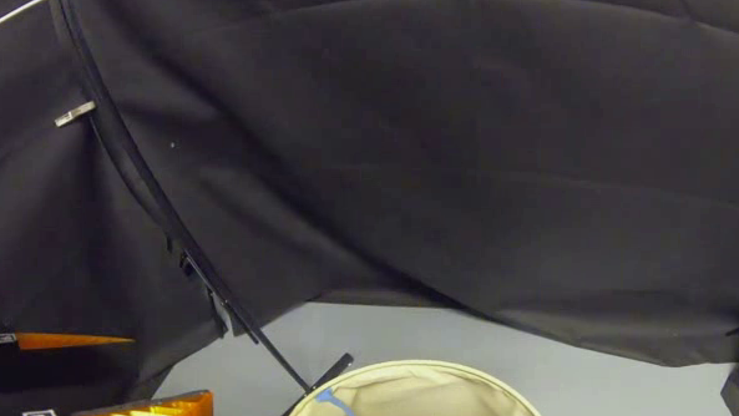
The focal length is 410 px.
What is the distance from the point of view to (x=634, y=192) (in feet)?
1.918

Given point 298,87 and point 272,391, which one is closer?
point 298,87

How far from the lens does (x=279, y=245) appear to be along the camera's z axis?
42.56 inches

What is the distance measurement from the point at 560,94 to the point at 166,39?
2.558 ft

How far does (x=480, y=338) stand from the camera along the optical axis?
93.0 cm

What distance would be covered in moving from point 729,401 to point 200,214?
145.5cm

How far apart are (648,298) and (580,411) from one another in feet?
1.103

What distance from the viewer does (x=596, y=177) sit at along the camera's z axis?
0.603 m

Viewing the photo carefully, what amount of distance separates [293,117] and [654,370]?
1.060m

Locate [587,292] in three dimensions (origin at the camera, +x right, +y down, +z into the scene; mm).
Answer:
(485, 199, 774)

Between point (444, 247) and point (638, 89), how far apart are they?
542 millimetres

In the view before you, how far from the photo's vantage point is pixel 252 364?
1072mm

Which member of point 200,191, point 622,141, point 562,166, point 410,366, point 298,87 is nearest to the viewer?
point 410,366

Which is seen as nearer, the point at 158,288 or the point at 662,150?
the point at 662,150

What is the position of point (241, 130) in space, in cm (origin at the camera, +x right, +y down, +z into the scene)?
(-28.4, -20.2, 84.2)

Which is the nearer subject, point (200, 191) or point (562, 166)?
point (562, 166)

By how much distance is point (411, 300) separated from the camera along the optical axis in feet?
3.430

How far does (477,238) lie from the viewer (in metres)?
0.798

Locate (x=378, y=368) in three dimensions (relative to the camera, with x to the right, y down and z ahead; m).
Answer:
(0.009, 0.229, 0.469)

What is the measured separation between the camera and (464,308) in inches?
39.96

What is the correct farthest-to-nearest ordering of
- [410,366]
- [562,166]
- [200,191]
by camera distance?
[200,191] > [562,166] > [410,366]

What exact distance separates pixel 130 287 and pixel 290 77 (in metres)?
0.788

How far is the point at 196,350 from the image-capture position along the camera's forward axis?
3.830ft
